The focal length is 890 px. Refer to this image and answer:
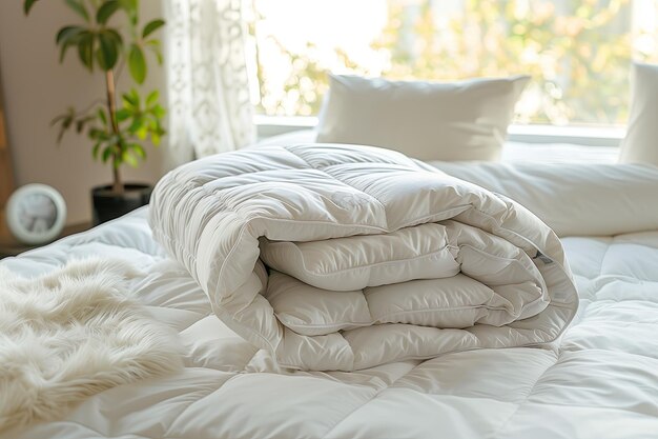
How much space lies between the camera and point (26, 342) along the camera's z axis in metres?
1.25

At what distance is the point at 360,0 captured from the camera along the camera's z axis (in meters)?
3.47

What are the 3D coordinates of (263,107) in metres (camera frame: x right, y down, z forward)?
(-0.27, -0.46, 3.65)

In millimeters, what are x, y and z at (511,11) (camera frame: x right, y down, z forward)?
(679, -775, 3295)

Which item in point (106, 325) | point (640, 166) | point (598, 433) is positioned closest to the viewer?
point (598, 433)

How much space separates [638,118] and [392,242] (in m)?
1.29

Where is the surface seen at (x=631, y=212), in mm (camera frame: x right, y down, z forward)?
(700, -17, 2051)

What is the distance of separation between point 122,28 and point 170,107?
439mm

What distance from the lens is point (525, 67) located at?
3338 mm

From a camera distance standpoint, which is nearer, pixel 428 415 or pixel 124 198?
pixel 428 415

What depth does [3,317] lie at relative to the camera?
1.38 meters

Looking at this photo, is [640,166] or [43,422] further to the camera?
[640,166]

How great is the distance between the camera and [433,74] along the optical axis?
345 cm

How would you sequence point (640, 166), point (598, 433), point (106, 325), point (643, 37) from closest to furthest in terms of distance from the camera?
point (598, 433), point (106, 325), point (640, 166), point (643, 37)

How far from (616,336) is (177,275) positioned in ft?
2.65

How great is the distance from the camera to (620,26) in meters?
3.19

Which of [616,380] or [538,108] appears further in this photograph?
[538,108]

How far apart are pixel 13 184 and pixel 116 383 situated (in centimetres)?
267

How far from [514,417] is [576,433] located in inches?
3.6

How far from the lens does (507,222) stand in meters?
1.37

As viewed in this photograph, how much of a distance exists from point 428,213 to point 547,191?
828mm

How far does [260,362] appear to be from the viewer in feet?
4.26

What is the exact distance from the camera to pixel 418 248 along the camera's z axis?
132 cm
